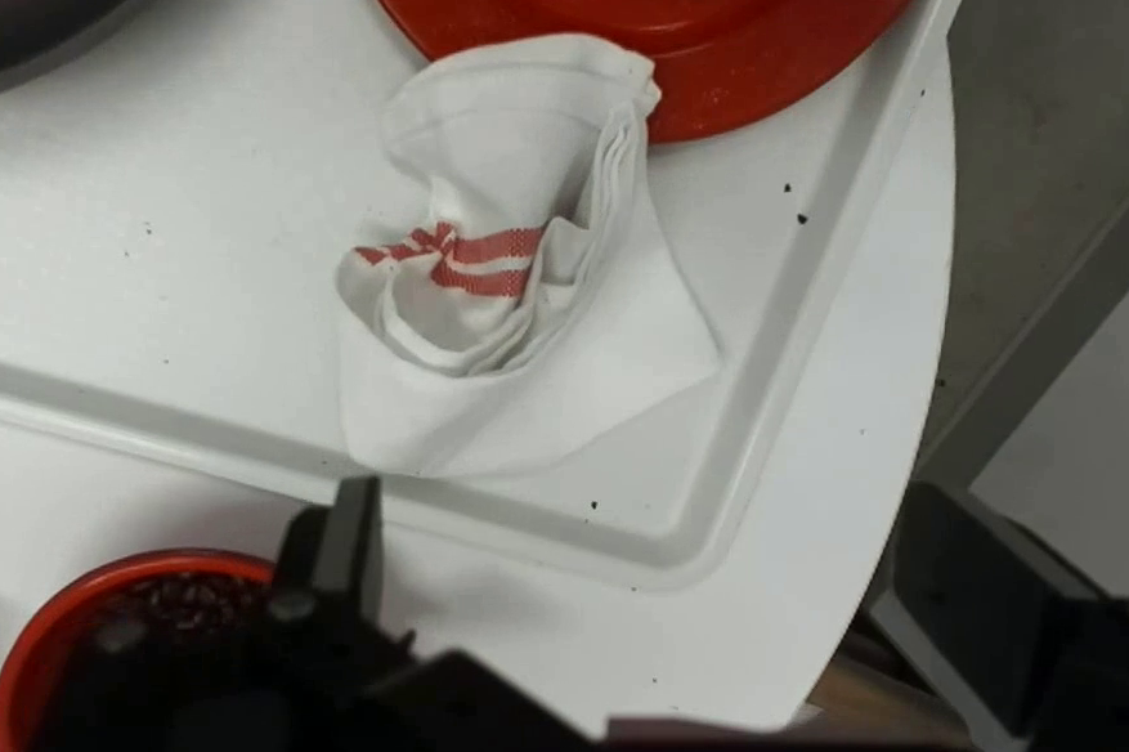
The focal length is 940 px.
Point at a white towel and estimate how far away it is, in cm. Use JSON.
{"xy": [523, 321], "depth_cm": 32.7}
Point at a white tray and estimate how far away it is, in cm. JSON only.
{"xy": [99, 235], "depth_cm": 38.8}
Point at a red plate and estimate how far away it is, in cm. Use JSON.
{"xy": [751, 16], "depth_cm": 37.5}
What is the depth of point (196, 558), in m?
0.371
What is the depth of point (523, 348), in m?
0.336
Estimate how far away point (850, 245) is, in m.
0.392
